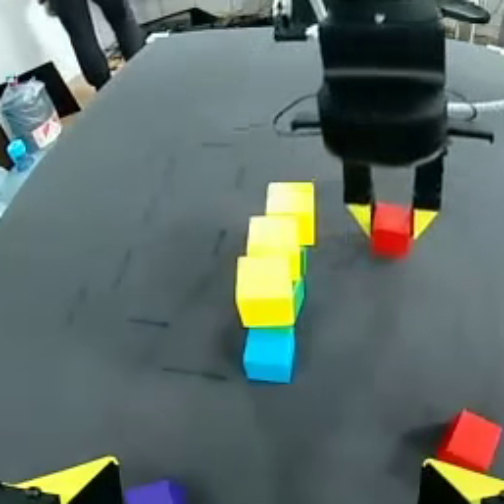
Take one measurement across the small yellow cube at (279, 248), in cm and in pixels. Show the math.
Actual size ≈ 3.2 cm
Endpoints: (246, 248), (301, 248)
Size in the image = 301 - 246 = 55 px
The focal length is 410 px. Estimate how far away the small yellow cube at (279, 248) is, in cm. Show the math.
Depth = focal length · actual size / size in the image = 410 · 3.2 / 55 = 23.9 cm
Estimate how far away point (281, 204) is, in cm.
25.5
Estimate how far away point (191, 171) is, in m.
0.421
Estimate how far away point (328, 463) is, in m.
0.256
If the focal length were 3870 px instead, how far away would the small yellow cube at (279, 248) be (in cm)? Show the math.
Depth = focal length · actual size / size in the image = 3870 · 3.2 / 55 = 225.2 cm
